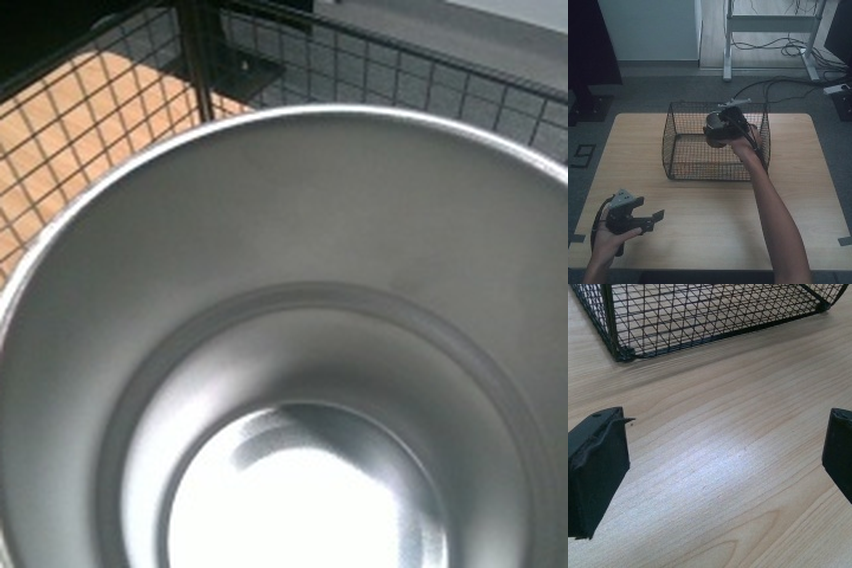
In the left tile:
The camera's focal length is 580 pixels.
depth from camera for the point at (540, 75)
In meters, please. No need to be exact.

1.52 m.

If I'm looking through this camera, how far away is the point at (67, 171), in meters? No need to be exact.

0.42 m.

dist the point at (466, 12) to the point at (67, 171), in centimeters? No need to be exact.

154 cm.

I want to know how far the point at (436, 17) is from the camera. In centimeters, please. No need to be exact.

169 cm.

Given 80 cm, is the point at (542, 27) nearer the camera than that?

No.

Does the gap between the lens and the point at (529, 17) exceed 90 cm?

Yes.

